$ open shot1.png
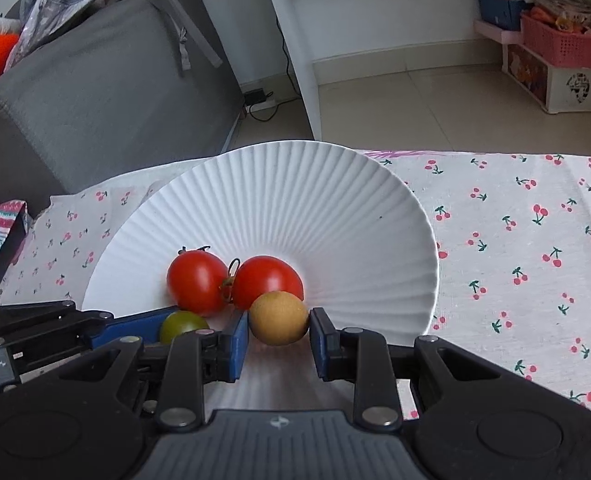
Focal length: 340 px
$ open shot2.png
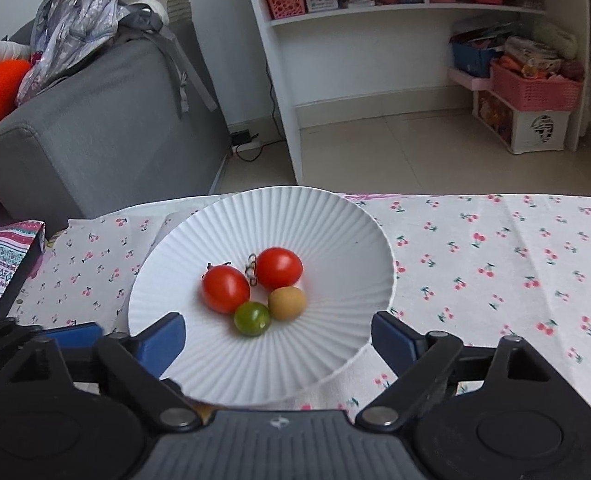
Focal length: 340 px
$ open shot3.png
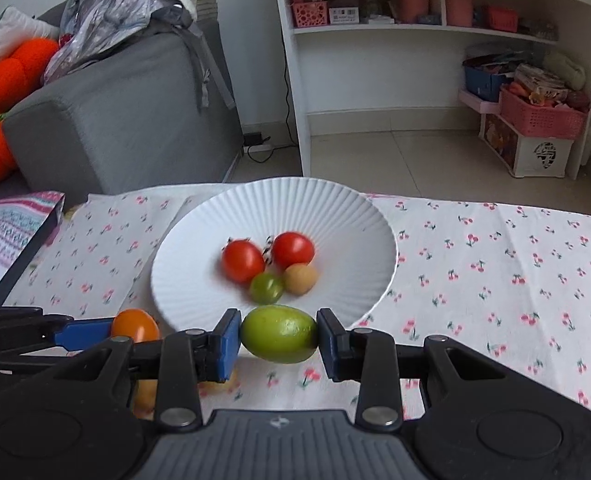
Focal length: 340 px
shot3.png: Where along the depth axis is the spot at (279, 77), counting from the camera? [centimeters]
113.2 cm
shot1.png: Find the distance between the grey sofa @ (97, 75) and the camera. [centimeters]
42.3 cm
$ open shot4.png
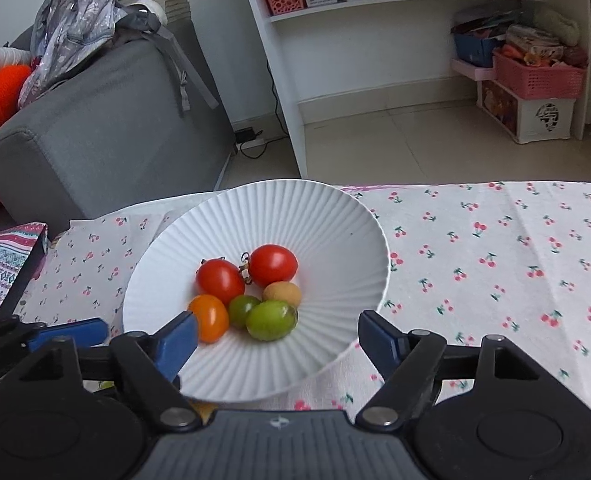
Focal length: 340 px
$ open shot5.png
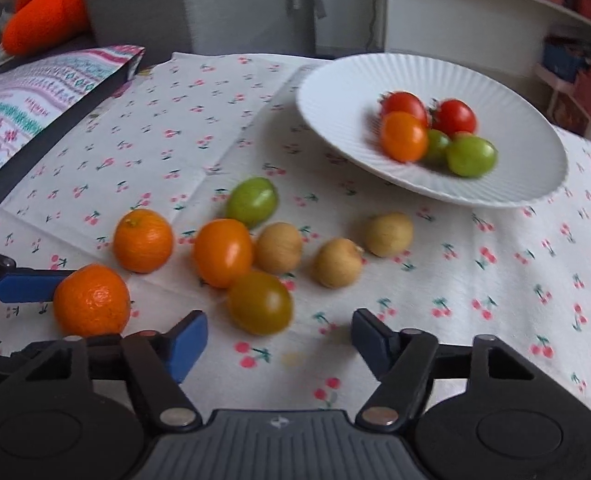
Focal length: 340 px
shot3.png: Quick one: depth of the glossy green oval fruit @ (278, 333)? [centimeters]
13.4 cm
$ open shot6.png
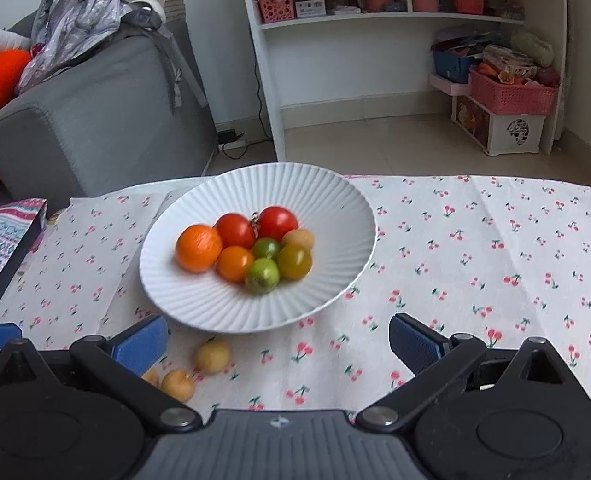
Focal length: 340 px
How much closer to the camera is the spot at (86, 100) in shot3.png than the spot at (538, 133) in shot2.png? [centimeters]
44.4 cm
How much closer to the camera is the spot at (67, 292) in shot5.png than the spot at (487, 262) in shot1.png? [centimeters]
4.9 cm
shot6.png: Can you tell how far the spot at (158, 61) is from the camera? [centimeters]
71.1 cm
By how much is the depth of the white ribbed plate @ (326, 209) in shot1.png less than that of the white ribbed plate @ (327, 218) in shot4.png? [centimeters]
7.4 cm
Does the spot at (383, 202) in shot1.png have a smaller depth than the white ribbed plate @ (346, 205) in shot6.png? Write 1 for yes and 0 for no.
1
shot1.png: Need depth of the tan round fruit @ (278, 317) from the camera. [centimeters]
13.9 cm
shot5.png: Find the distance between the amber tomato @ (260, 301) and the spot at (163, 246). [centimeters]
6.8 cm
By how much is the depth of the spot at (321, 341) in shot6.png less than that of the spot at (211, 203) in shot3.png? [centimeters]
9.5 cm
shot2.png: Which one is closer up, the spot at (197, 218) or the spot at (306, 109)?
the spot at (197, 218)
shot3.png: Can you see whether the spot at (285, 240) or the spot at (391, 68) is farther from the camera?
the spot at (391, 68)
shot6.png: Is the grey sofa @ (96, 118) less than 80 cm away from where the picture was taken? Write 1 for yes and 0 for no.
1
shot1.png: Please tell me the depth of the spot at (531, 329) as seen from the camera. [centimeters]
15.1 cm
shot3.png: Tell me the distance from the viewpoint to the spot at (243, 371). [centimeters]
25.0 cm
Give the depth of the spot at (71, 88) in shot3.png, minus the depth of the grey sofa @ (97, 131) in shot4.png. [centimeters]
-9.0 cm
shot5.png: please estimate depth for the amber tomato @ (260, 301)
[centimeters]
15.1 cm
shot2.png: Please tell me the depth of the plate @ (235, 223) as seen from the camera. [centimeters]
32.3 cm
